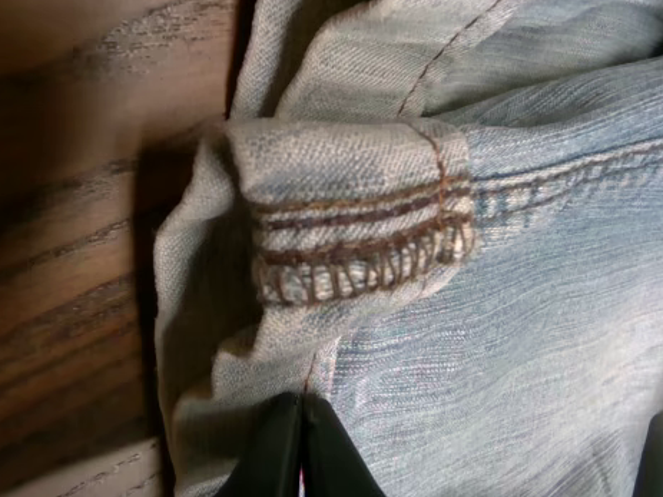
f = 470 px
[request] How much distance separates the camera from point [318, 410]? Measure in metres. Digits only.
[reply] 0.083
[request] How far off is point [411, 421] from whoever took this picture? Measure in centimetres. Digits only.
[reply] 12.0
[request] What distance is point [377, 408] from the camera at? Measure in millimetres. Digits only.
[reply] 111
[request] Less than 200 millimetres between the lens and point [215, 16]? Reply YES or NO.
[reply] YES
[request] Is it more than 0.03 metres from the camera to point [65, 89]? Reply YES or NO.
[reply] YES
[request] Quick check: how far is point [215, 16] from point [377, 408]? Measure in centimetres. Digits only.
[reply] 8.9
